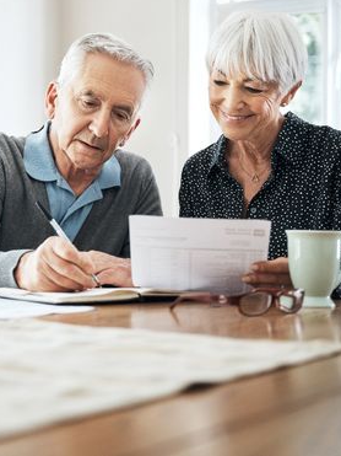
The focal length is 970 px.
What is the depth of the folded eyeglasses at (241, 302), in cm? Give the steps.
Edge pixels: (171, 303), (303, 303)
True size ~ 17.1 cm
Size in pixels = 303 - 171 = 132 px
Depth = focal length * true size / size in pixels = 970 * 17.1 / 132 = 125.7 cm
